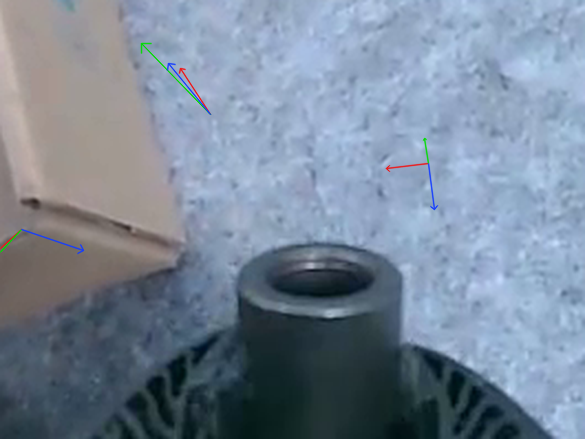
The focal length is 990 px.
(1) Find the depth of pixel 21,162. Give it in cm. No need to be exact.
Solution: 15
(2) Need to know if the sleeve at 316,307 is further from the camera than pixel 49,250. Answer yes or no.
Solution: no
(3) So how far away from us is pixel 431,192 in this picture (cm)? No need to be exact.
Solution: 19
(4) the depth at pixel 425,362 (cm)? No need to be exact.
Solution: 12
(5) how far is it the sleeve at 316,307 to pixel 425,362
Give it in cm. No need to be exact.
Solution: 2
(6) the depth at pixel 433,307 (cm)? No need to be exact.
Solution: 18
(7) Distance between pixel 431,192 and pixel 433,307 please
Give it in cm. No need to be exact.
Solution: 2
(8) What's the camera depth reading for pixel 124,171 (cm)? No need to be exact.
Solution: 18
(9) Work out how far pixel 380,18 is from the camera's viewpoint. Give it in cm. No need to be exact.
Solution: 20
